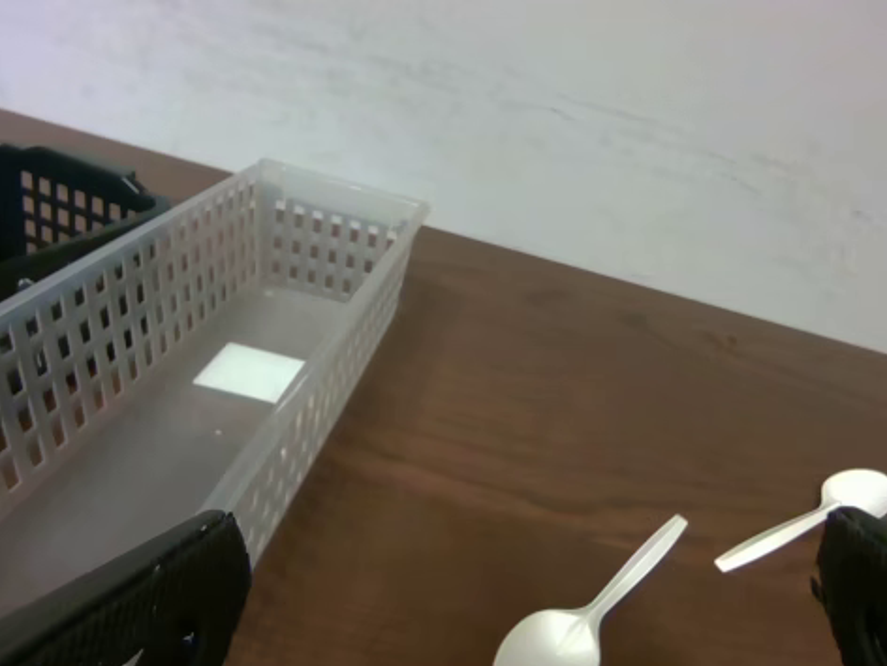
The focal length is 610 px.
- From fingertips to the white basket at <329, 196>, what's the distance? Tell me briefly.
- Something like 37.2 cm.
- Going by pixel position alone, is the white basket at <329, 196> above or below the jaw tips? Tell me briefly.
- The white basket at <329, 196> appears above the jaw tips in the image.
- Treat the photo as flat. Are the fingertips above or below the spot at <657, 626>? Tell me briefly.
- The fingertips appear above the spot at <657, 626> in the photo.
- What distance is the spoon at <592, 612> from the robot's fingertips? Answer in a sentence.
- That's about 21.9 cm.
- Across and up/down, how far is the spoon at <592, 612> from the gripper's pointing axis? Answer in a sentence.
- It's 3.3 cm to the right and 16.8 cm down.
